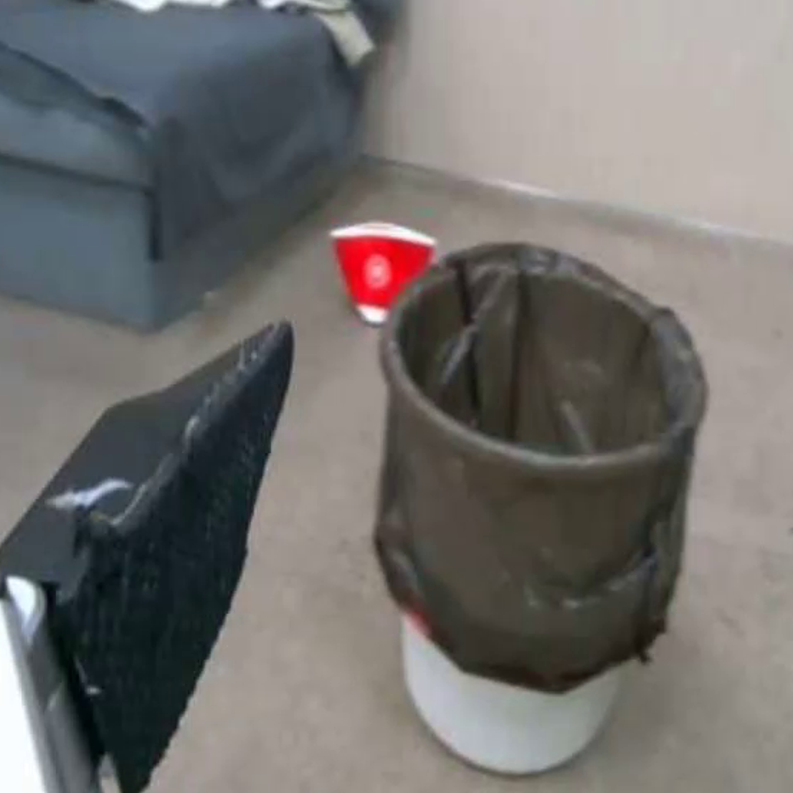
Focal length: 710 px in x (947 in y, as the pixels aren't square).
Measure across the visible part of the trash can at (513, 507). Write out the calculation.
Physical size ≈ 23.0 cm
Edge pixels: (379, 504), (685, 511)
Size in the image = sqrt((685 - 379)^2 + (511 - 504)^2) = 306 px
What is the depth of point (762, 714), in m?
0.64
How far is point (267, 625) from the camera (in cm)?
64.9
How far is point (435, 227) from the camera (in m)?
1.40
